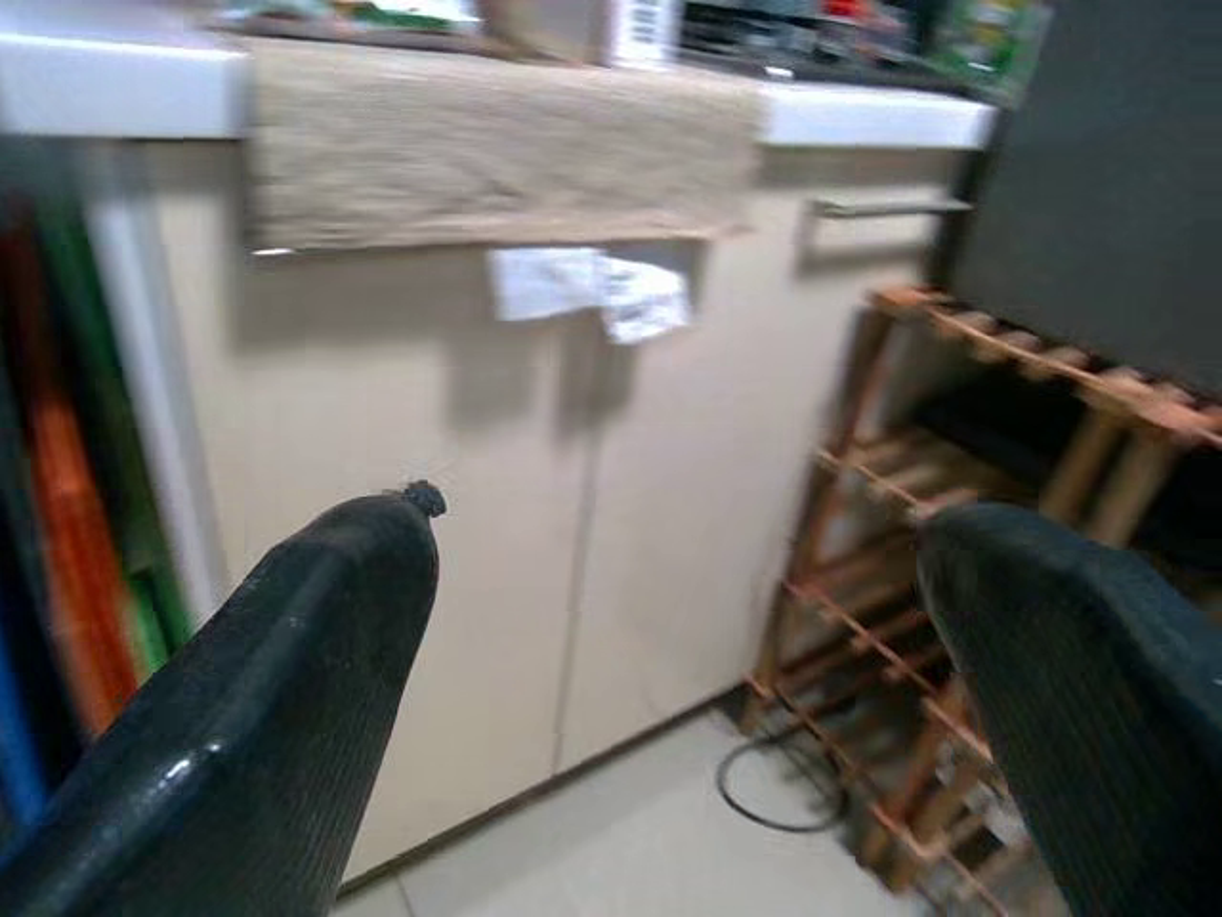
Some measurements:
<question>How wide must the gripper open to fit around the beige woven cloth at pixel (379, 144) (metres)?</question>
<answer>0.095 metres</answer>
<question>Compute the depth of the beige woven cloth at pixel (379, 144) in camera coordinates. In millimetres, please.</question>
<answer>391 millimetres</answer>
